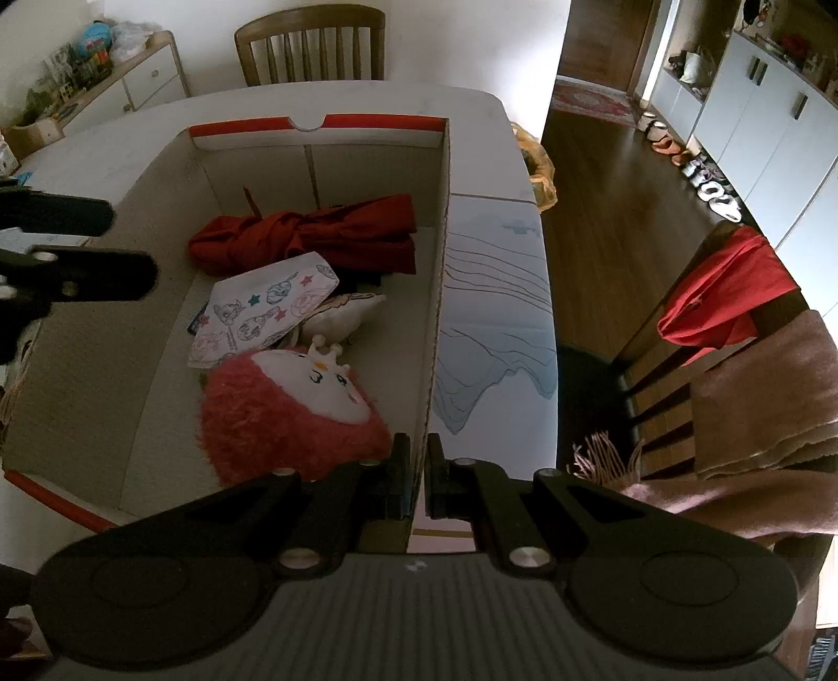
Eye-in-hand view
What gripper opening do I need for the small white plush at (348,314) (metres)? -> 0.024 m.
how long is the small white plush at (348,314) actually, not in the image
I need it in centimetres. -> 4.9 cm.
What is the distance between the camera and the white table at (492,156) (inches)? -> 14.9 in.
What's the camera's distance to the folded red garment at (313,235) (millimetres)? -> 243 mm.
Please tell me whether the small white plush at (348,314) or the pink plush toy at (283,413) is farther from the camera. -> The small white plush.
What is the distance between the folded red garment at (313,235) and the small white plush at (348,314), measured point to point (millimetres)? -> 63 mm.
